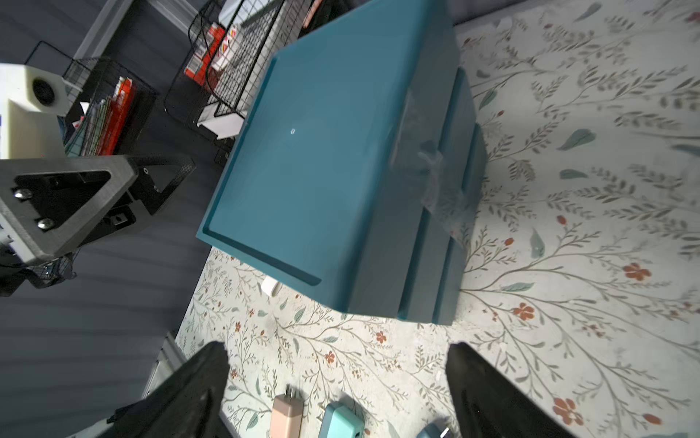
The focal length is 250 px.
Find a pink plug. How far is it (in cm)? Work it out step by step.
Pixel: (286, 415)
Edge pixels: (272, 410), (303, 413)
Apparent span = √((303 - 272)² + (413 - 410)²) = 31 px
Real span ≈ 4.5 cm
Depth = focal length × real span / apparent span = 250 × 4.5 / 31 = 36.3 cm
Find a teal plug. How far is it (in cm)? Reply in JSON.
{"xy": [341, 421], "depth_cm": 29.3}
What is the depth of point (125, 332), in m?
0.601
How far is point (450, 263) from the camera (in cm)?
23.9
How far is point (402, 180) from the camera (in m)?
0.150
